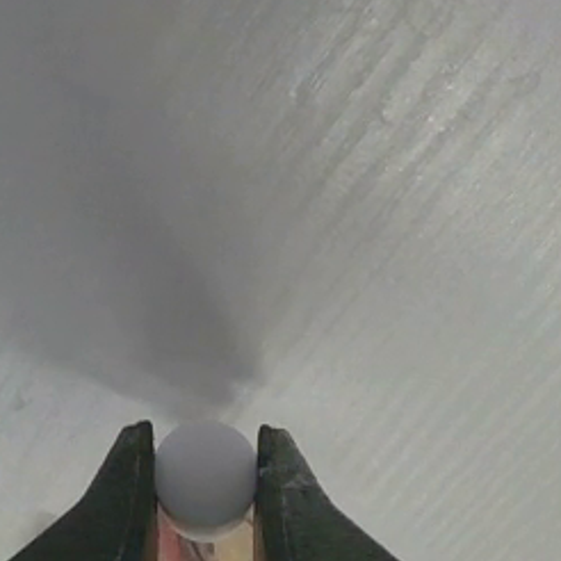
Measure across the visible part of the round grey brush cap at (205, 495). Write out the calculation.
Actual size ≈ 1.8 cm
Edge pixels: (205, 423), (205, 539)
Apparent size = 539 − 423 = 116 px
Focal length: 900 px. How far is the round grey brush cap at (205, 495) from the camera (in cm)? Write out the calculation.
Depth = focal length × actual size ÷ apparent size = 900 × 1.8 ÷ 116 = 14.0 cm
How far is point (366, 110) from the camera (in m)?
0.135
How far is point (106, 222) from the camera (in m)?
0.140
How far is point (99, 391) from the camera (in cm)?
15.6
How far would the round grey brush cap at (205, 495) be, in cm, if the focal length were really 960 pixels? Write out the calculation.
Depth = focal length × actual size ÷ apparent size = 960 × 1.8 ÷ 116 = 14.9 cm
